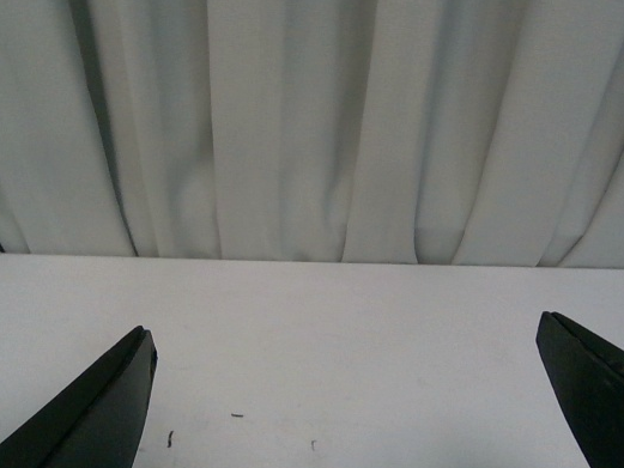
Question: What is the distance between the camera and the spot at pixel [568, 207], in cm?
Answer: About 51 centimeters

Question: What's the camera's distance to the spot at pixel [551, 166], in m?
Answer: About 0.46 meters

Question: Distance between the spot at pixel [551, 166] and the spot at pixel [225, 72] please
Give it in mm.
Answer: About 317 millimeters

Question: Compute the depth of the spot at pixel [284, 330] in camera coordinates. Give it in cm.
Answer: About 47 centimeters

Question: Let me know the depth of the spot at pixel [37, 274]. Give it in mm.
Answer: About 535 millimeters

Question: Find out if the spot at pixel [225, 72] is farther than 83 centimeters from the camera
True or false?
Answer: False

